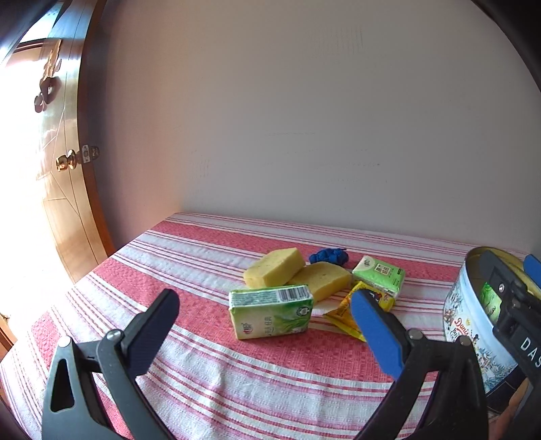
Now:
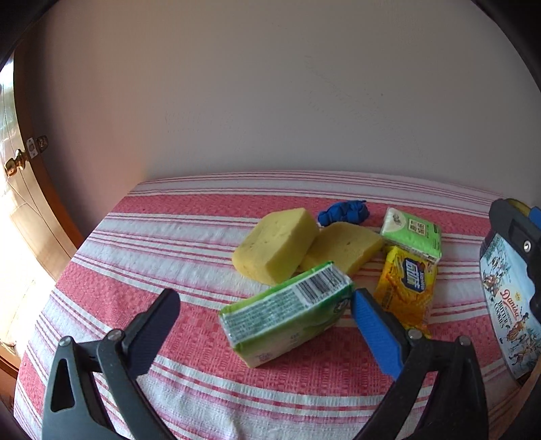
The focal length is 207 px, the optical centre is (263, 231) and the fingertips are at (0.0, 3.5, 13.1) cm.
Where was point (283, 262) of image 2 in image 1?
[275, 277]
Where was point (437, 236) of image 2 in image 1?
[398, 276]
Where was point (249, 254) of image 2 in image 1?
[254, 271]
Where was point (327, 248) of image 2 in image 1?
[308, 276]
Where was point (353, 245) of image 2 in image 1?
[327, 276]
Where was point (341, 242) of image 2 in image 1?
[319, 273]
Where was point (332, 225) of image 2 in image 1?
[317, 263]
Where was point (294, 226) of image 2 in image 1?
[286, 257]
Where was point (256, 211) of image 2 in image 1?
[267, 249]
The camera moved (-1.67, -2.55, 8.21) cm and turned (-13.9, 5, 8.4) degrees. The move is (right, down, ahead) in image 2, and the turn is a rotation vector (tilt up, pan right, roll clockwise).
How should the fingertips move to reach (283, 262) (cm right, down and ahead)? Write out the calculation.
In image 1: (275, 277)
Lens distortion: small
Corrected for the turn = (275, 277) rotated by (13.9, -5, -8.4) degrees = (260, 225)
Parallax in y = 225 - 262 = -37 px
Pixels from centre = 225 - 231 = -6 px
Depth = (focal length · move down - pixels from centre · move ahead) / parallax = (207 · (-2.55) - (-6) · 8.21) / (-37) = (-527.85 - (-49.26)) / (-37) = -478.59 / (-37) = 12.9 cm
Right of the camera = (x - centre x) · depth / focal length = (283 - 263) · 12.9 / 207 = 1.2 cm
Down from the camera = (y - centre y) · depth / focal length = (262 - 231) · 12.9 / 207 = 1.9 cm
Offset = (right, down, depth) - fingertips = (1.2, 1.9, 12.9) - (0.0, 3.5, 13.1) = (1.2, -1.6, -0.2) cm
Is that point where the fingertips would close? maybe
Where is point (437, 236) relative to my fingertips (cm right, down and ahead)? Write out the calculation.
In image 1: (398, 276)
Lens distortion: too large to triangulate
Depth ≈ 14.5 cm
Right of the camera ≈ 16.4 cm
Down from the camera ≈ 0.5 cm
Offset = (right, down, depth) - fingertips = (16.4, 0.5, 14.5) - (0.0, 3.5, 13.1) = (16.4, -3.0, 1.4) cm
Is that point where the fingertips would close? no
